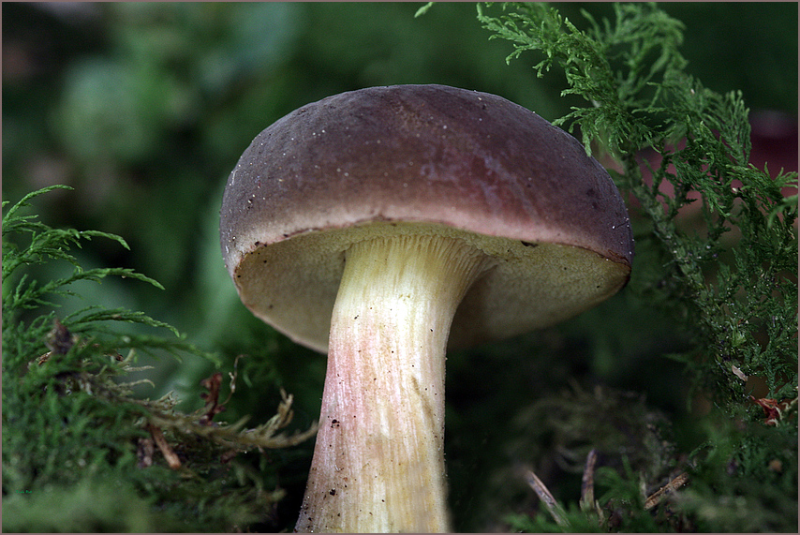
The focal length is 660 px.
A grasp on the dried twig at pixel (588, 482) requires a jaw opening of about 0.2 centimeters.
